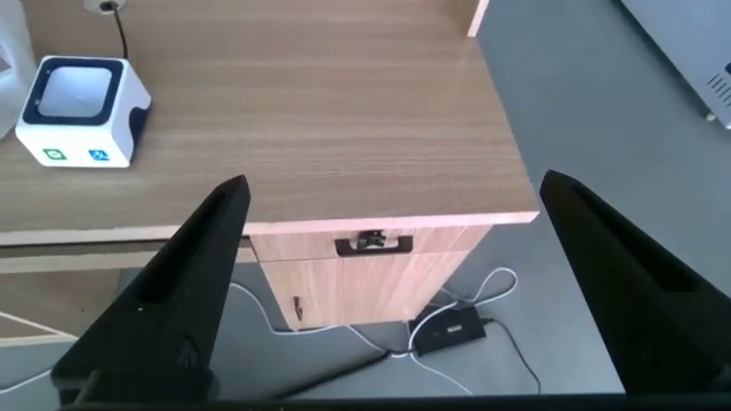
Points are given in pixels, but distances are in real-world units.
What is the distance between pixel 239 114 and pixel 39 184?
0.22m

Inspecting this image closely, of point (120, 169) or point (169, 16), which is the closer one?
point (120, 169)

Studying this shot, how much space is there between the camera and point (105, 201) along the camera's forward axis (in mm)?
391

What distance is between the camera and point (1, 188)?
38.4 centimetres

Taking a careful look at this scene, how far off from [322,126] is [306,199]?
102 mm

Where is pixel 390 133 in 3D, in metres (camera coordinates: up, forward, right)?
(0.092, 0.476, 0.031)

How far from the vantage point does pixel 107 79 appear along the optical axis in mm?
402

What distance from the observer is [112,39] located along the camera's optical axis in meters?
0.49

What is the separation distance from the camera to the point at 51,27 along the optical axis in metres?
0.49

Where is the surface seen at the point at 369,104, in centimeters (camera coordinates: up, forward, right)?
(13.3, 49.4, 0.5)

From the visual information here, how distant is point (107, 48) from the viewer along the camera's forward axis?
48.6 cm

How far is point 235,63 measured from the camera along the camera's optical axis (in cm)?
50.2

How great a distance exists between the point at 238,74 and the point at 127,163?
0.590 feet

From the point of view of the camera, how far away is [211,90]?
1.561 ft

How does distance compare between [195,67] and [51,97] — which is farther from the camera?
[195,67]

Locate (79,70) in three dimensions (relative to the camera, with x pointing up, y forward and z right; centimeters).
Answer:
(14.6, 40.0, -31.1)

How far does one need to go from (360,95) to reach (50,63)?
348mm

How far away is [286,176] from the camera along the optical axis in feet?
1.41

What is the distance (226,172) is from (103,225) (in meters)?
0.13

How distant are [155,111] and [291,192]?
200 millimetres
